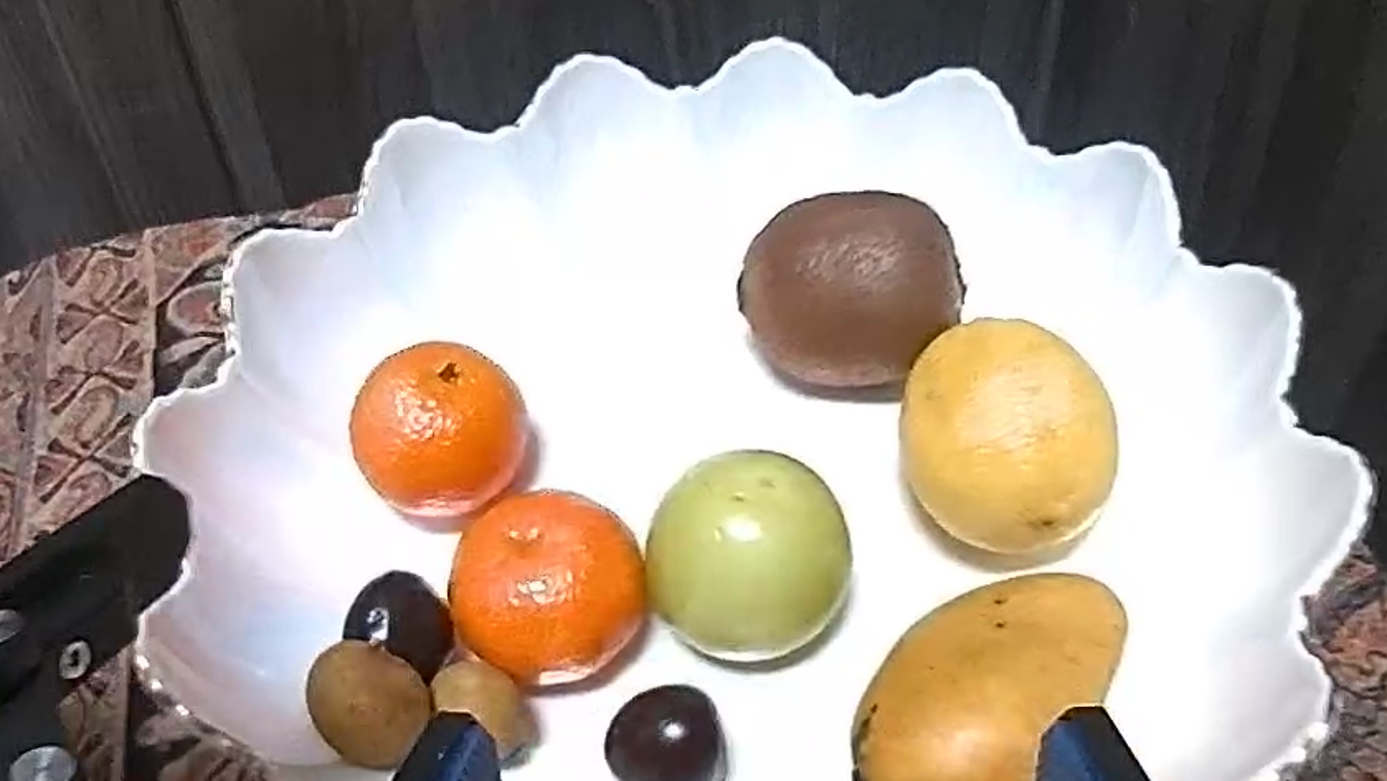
A person faces the camera. To push the mango toward the green apple, which way should they slide it, their right or left?
Right.
Is the right half of the image free of the mango?
No.
Someone sharing the camera's viewpoint is told to glance toward the lemon. With 12 o'clock straight ahead, should they glance nearer 3 o'clock or 9 o'clock?
3 o'clock.
If x-coordinates increased from the right edge toward the left edge, would the green apple have a higher x-coordinate than the lemon?
Yes.
If this image were displayed mirrored, would the part of the white scalloped plate located at <1164, 245> show up on the left or right half?
Left.
